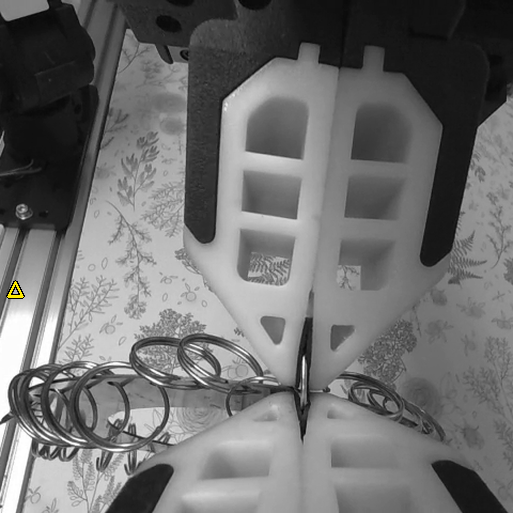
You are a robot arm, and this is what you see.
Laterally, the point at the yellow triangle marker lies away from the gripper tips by 233 mm to the left.
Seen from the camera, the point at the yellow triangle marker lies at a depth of 343 mm.
